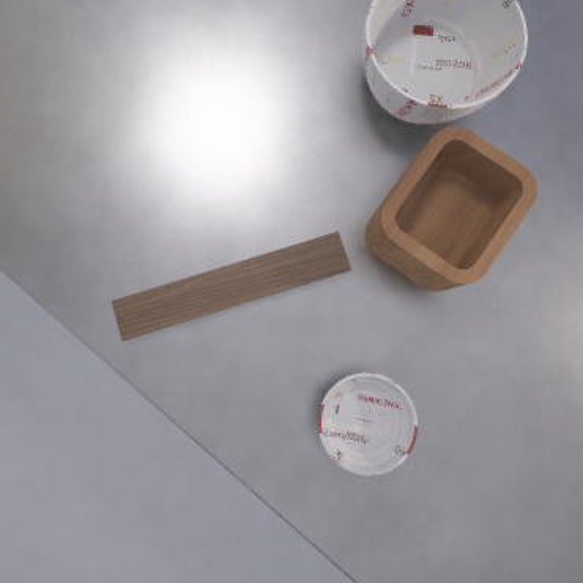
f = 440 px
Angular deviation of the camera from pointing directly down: 8°
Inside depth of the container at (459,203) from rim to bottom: 0.030 metres
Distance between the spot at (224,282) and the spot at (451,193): 0.163 metres
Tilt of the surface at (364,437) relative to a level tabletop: 0°
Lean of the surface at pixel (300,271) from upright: 90°
